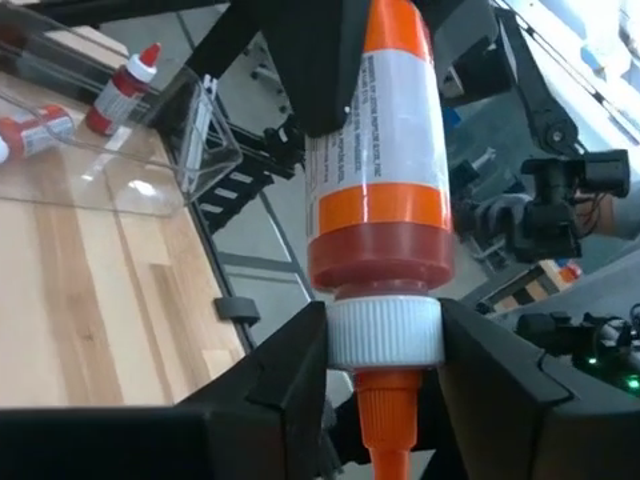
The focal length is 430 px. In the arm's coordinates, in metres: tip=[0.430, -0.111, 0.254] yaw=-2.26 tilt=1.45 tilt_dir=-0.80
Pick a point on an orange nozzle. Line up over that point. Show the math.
Orange nozzle: pixel (386, 416)
Spot straight below the gripper: (385, 319)
Error right in the picture ≈ 0.003 m
Error up in the picture ≈ -0.024 m
Picture right, in the arm's axes = (cos(yaw), sin(yaw)) = (cos(-2.26), sin(-2.26)) = (-0.636, -0.772)
Picture up, in the arm's axes = (-sin(yaw), cos(yaw)) = (0.772, -0.636)
Move = error right · picture right + error up · picture up = 0.003 · (-0.636, -0.772) + (-0.024) · (0.772, -0.636) = (-0.020, 0.013) m
New position = tip + move = (0.430, -0.111) + (-0.020, 0.013) = (0.410, -0.098) m
Length of the move = √((-0.020)² + 0.013²) = 0.024 m
Lined up already (within 0.02 m)? 0.024 ≥ 0.02, so no
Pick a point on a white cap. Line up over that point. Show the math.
White cap: pixel (380, 331)
Spot straight below the gripper: (385, 319)
Error right in the picture ≈ -0.009 m
Error up in the picture ≈ -0.016 m
Picture right, in the arm's axes = (cos(yaw), sin(yaw)) = (cos(-2.26), sin(-2.26)) = (-0.636, -0.772)
Picture up, in the arm's axes = (-sin(yaw), cos(yaw)) = (0.772, -0.636)
Move = error right · picture right + error up · picture up = -0.009 · (-0.636, -0.772) + (-0.016) · (0.772, -0.636) = (-0.007, 0.017) m
New position = tip + move = (0.430, -0.111) + (-0.007, 0.017) = (0.423, -0.094) m
Length of the move = √((-0.007)² + 0.017²) = 0.018 m
Lined up already (within 0.02 m)? 0.018 < 0.02, so yes
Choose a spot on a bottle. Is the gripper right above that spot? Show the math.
Bottle: pixel (375, 147)
Spot straight below the gripper: (385, 319)
Error right in the picture ≈ -0.030 m
Error up in the picture ≈ 0.013 m
Picture right, in the arm's axes = (cos(yaw), sin(yaw)) = (cos(-2.26), sin(-2.26)) = (-0.636, -0.772)
Picture up, in the arm's axes = (-sin(yaw), cos(yaw)) = (0.772, -0.636)
Move = error right · picture right + error up · picture up = -0.030 · (-0.636, -0.772) + 0.013 · (0.772, -0.636) = (0.029, 0.015) m
New position = tip + move = (0.430, -0.111) + (0.029, 0.015) = (0.459, -0.096) m
Length of the move = √(0.029² + 0.015²) = 0.033 m
Lined up (within 0.02 m)? 0.033 ≥ 0.02, so no
